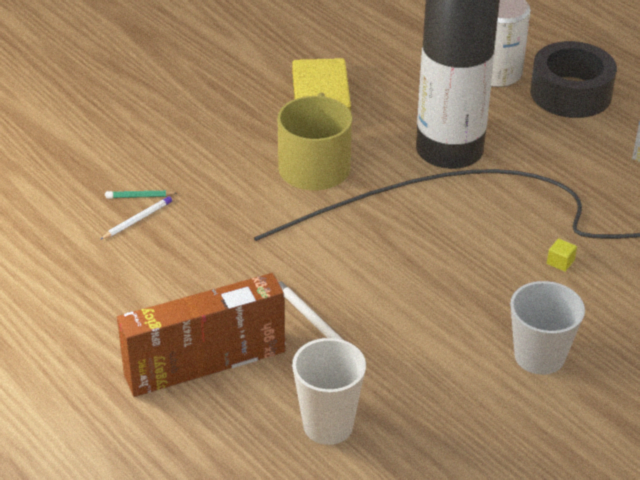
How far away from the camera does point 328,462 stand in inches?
57.68

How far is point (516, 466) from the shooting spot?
1.463 metres

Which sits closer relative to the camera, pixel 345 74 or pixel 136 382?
pixel 136 382

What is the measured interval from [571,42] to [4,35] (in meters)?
0.793

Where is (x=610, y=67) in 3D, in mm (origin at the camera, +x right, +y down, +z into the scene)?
(385, -229, 1905)

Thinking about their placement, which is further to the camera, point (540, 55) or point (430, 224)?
point (540, 55)

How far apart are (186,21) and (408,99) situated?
1.187ft

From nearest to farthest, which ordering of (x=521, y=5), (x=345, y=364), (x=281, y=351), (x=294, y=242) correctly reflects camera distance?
(x=345, y=364), (x=281, y=351), (x=294, y=242), (x=521, y=5)

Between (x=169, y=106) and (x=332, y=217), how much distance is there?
1.019 feet

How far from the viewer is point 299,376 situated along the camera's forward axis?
142.7cm

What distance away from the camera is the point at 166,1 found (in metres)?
2.104

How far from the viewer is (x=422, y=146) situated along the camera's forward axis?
5.979 ft

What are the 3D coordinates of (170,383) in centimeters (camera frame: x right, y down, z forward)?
(-16.0, 15.4, 153.7)

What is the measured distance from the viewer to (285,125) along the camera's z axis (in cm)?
180.3

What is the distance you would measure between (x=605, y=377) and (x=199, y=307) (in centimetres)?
44.6

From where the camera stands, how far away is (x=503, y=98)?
1933 millimetres

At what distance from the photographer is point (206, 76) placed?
6.447 ft
